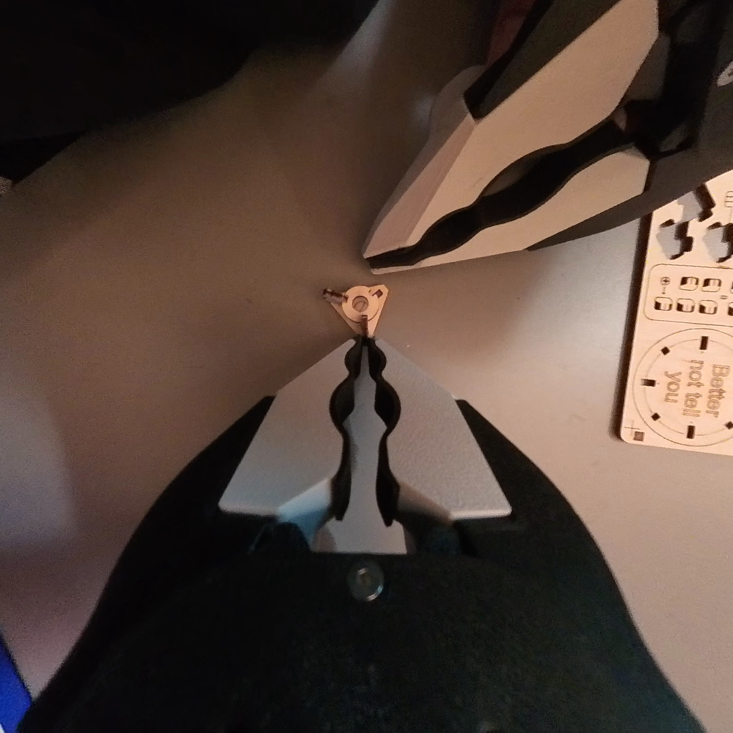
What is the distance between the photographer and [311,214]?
6.25 inches

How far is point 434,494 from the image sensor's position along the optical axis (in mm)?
67

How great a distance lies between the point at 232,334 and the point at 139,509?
0.115m

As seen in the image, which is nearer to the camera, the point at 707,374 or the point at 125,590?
the point at 125,590

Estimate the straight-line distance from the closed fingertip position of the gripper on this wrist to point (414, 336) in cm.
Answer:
2.5

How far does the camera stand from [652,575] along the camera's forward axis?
0.485 feet

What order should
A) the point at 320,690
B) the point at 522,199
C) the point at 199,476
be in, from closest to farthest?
the point at 320,690
the point at 199,476
the point at 522,199

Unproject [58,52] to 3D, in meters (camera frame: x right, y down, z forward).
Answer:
(-0.109, -0.111, 0.108)

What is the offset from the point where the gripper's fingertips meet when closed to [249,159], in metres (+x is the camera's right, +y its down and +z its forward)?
(-0.061, -0.094, 0.008)

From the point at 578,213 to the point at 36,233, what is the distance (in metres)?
0.275

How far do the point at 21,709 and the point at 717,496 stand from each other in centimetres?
39.5

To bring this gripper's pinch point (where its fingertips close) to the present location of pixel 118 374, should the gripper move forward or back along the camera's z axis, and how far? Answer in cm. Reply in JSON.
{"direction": "forward", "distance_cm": 2.1}

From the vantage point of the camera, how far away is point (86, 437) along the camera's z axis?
177mm

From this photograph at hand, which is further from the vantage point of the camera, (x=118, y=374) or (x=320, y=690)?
(x=118, y=374)

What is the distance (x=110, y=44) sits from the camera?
117 millimetres

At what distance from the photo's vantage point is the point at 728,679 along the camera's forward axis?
146 mm

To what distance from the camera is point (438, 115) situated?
119 millimetres

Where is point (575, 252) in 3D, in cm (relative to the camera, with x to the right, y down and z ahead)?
(9.9, -5.4, 14.6)

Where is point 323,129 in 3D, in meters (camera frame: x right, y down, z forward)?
(-0.022, -0.120, 0.156)

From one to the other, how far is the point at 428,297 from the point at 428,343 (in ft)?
0.076

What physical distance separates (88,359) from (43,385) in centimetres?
3.3

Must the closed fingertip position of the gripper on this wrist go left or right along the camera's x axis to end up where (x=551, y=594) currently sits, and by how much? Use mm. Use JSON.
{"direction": "right", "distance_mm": 31}

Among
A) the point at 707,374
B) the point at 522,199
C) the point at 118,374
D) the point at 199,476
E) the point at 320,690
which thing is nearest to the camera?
the point at 320,690

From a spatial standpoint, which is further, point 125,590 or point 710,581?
point 710,581

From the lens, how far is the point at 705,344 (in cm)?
14.0

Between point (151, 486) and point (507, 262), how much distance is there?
0.740ft

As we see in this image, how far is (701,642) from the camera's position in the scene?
0.146m
